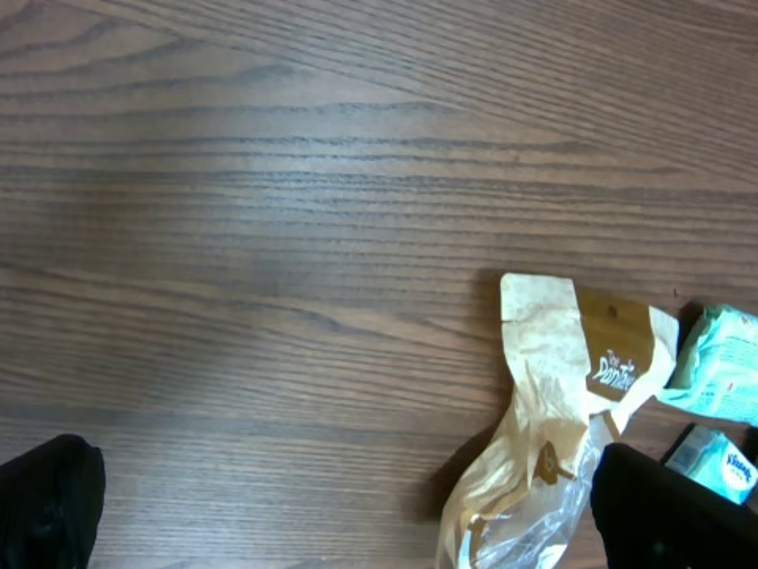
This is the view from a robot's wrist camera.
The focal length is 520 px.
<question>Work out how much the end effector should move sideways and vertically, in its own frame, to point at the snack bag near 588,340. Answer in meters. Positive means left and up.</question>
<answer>[-0.136, -0.079]</answer>
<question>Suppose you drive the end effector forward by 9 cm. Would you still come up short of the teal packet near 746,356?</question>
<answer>Yes.</answer>
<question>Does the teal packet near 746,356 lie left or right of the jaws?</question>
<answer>right</answer>
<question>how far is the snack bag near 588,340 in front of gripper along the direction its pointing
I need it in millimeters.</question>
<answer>169</answer>
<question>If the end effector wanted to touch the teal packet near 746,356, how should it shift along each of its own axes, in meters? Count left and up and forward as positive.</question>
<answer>[-0.269, -0.119, 0.213]</answer>
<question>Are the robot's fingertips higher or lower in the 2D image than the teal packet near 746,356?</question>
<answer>Lower.</answer>
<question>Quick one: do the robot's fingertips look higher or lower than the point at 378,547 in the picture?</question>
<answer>Higher.</answer>
